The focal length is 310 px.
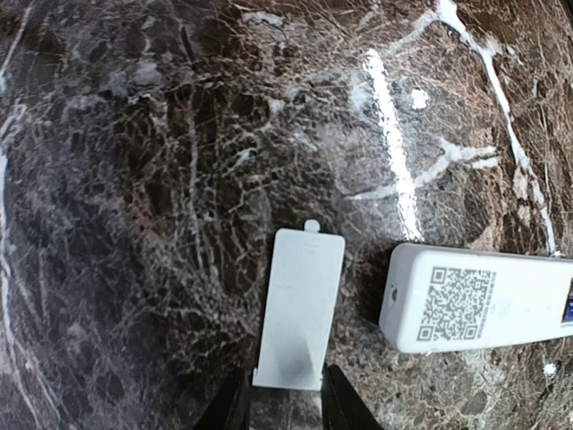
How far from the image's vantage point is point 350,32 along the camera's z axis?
0.103 m

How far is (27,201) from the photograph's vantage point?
10.2 cm

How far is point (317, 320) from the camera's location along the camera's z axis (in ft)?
0.345

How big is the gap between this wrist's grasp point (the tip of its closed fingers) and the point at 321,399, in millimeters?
21

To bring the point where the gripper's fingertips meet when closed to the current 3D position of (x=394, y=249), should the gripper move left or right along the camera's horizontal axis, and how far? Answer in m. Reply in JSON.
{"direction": "right", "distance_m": 0.038}

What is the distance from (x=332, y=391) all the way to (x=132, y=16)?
0.154 m

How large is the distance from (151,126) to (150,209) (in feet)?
0.099

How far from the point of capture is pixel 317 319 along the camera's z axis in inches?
4.14

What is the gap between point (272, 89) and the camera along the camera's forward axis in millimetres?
103

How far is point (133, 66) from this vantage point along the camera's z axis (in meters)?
0.101

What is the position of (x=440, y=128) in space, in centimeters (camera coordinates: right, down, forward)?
(6.3, -3.4, 10.6)

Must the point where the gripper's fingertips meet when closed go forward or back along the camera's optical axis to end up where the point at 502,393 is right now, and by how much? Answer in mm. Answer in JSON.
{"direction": "forward", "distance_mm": 21}

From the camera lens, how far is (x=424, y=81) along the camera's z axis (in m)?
0.105

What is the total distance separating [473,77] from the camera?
105mm

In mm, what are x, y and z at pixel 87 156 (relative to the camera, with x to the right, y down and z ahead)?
(-75, -23, 102)

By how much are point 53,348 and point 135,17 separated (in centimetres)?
15.0

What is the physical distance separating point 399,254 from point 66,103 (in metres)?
0.142

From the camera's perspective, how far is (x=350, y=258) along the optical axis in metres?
0.107

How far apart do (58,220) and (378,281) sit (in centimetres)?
12.8

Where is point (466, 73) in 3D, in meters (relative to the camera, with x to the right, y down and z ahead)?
(0.081, -0.061, 0.105)

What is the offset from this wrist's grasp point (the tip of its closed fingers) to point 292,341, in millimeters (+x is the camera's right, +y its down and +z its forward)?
(2, -8, 13)

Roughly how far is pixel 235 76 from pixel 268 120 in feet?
0.069
